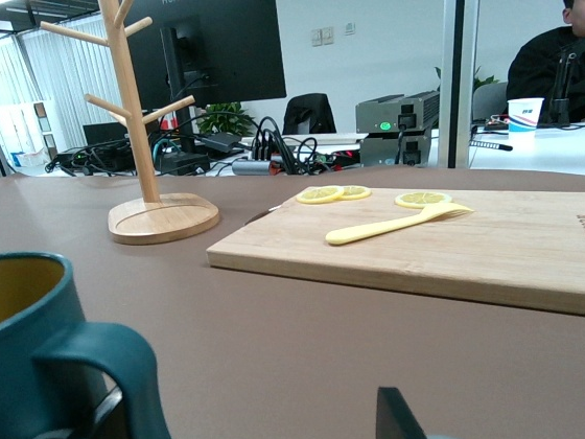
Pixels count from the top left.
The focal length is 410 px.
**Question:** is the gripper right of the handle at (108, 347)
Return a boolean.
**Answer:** True

